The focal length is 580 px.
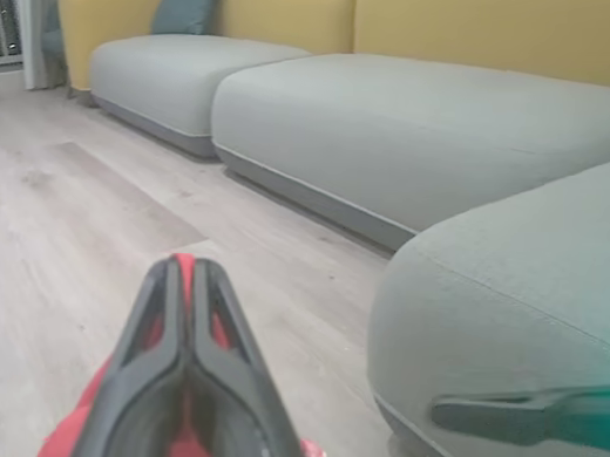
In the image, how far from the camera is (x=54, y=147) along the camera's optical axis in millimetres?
2387

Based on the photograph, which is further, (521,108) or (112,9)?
(112,9)

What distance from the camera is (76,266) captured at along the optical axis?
55.10 inches

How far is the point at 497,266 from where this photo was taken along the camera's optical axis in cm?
67.5

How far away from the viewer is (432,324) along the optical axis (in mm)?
714

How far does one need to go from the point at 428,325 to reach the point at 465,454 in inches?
5.98

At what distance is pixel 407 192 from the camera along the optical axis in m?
1.29

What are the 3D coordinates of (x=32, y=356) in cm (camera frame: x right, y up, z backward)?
(-53.0, -25.3, -105.5)

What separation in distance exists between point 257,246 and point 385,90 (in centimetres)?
50.2

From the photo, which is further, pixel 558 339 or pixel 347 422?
pixel 347 422

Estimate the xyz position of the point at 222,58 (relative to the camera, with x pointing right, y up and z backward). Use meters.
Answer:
(-0.304, 0.628, -2.061)

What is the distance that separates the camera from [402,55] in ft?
6.67

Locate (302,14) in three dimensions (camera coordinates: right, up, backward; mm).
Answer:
(-16, 885, -2361)

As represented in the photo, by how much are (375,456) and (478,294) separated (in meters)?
0.35

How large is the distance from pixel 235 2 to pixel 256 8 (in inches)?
7.79

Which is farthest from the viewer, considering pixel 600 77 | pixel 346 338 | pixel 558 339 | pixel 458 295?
pixel 600 77

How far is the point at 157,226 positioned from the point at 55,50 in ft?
8.22

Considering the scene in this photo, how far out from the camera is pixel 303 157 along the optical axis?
5.170 feet

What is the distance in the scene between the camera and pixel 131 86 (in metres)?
2.44

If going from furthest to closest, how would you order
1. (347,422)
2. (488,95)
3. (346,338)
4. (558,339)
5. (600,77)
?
(600,77) > (488,95) > (346,338) > (347,422) > (558,339)

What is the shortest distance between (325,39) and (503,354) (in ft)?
6.13

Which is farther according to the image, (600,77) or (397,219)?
(600,77)

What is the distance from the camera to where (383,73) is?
1577 mm
